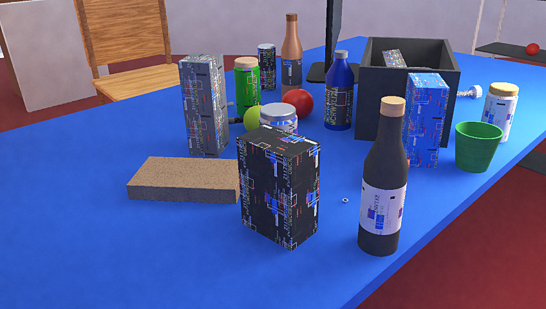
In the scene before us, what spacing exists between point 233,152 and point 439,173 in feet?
1.396

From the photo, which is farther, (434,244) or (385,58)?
(434,244)

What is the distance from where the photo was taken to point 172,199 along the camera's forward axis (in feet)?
2.500

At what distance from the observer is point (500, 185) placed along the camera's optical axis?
1963 millimetres

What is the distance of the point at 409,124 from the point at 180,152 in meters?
0.486

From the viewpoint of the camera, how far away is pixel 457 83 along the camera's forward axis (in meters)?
0.858

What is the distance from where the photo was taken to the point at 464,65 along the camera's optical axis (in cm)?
147.6

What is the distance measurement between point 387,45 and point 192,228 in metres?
0.750

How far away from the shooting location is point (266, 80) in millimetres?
1268

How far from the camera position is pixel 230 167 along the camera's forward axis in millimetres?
808

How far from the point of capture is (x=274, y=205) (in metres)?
0.622

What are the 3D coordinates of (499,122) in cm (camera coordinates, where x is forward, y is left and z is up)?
(90.6, -48.4, 6.8)

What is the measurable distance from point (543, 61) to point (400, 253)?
1.714m

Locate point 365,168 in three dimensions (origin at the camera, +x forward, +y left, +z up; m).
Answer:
(0.581, -0.126, -0.019)

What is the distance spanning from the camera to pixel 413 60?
1139 mm

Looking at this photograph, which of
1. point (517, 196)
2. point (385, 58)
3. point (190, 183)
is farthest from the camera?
point (517, 196)

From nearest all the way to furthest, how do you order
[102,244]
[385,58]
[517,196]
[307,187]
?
1. [307,187]
2. [102,244]
3. [385,58]
4. [517,196]

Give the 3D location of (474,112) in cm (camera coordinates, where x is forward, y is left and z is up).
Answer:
(110.1, -52.3, 10.9)

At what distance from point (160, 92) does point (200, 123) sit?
48.2 cm

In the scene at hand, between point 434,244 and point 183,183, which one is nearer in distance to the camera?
point 183,183

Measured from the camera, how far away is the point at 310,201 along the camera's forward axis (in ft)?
2.079

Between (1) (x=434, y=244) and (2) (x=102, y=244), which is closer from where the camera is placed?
(2) (x=102, y=244)

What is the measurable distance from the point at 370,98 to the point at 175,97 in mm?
606
